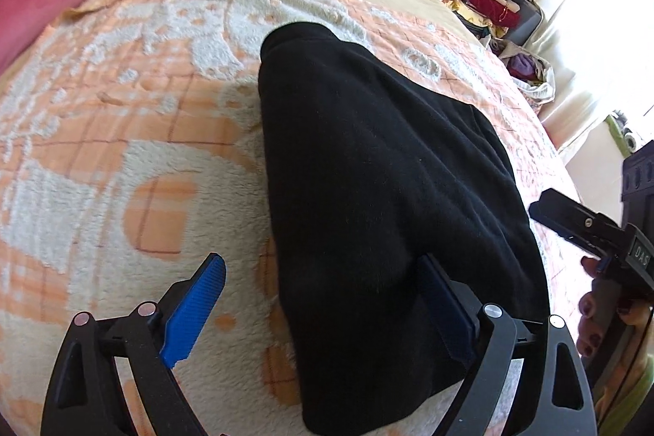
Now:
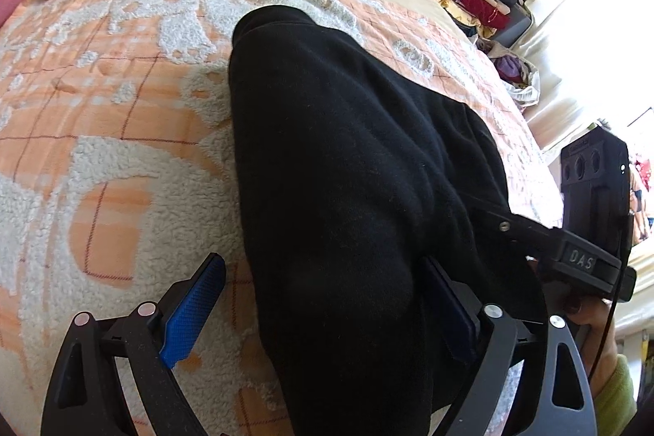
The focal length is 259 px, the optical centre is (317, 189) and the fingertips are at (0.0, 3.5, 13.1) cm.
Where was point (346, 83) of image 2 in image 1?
[356, 90]
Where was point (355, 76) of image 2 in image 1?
[366, 83]
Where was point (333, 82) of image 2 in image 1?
[343, 90]
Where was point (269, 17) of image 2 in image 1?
[290, 35]
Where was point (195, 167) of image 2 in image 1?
[232, 163]
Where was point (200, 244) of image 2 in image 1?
[238, 223]
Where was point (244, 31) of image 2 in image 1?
[269, 49]
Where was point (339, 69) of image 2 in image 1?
[350, 79]
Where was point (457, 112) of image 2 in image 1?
[466, 113]
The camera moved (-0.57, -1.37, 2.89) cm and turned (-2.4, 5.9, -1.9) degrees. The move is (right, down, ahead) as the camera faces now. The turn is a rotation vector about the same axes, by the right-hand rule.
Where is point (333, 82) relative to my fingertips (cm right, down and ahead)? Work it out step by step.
Match in image 1: (343, 90)
Lens distortion: small
Without the rotation = (343, 90) rotated by (2.4, -5.9, 1.9) degrees = (320, 78)
Disparity in x = 320 - 333 = -13 px
Pixels from centre = 320 - 317 = 3 px
Depth = (focal length * move right - pixels from centre * move ahead) / disparity = (259 * (-0.57) - 3 * 2.89) / (-13) = (-147.63 - 8.67) / (-13) = -156.3 / (-13) = 12.0 cm
Right of the camera ~ 0.8 cm
Down from the camera ~ -5.3 cm
From the fingertips = (right, down, depth) - fingertips = (0.8, -5.3, 12.0) - (0.0, 3.5, 13.1) = (0.8, -8.8, -1.1) cm
Between the fingers? no
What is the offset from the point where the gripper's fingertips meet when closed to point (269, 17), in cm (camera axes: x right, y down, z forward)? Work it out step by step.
Match in image 1: (290, 35)
Lens distortion: too large to triangulate
Estimated depth ~ 13.7 cm
Right of the camera ~ -3.1 cm
Down from the camera ~ -10.9 cm
From the fingertips = (right, down, depth) - fingertips = (-3.1, -10.9, 13.7) - (0.0, 3.5, 13.1) = (-3.1, -14.4, 0.6) cm
Between the fingers? no
